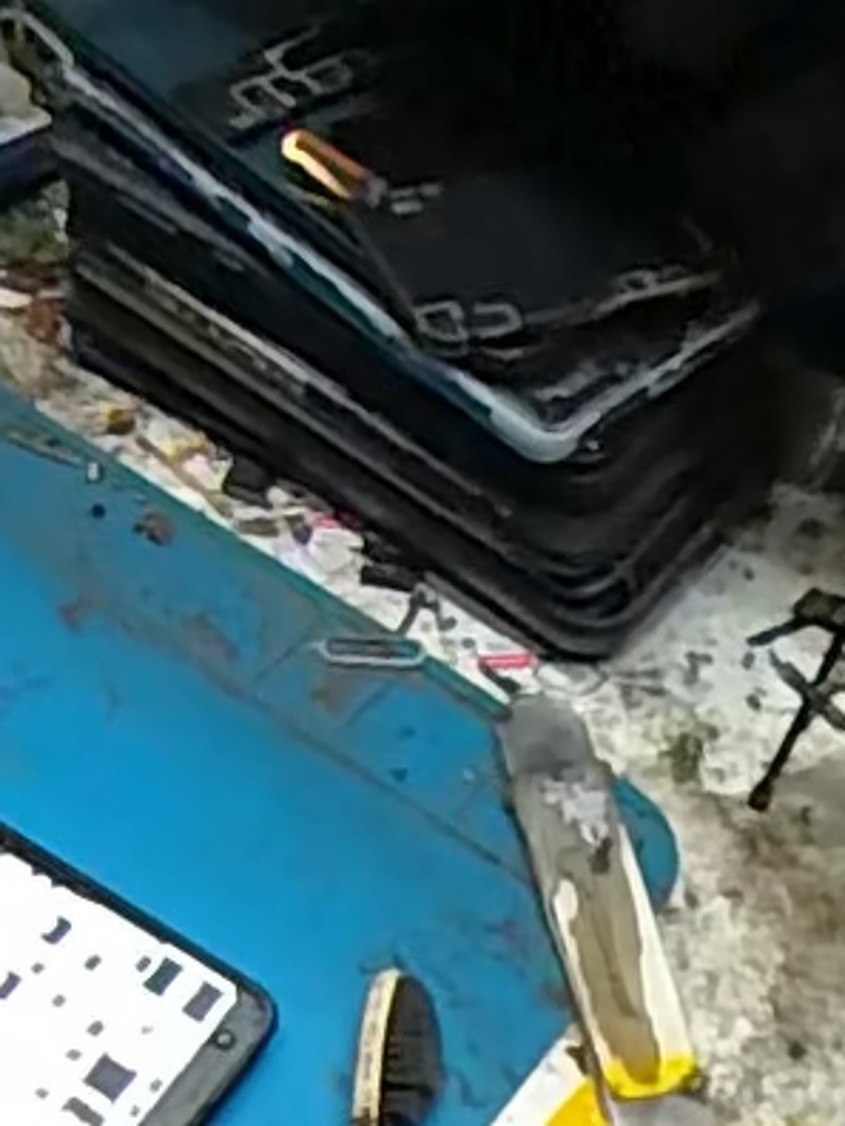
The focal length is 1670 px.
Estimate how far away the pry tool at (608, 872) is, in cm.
34.6
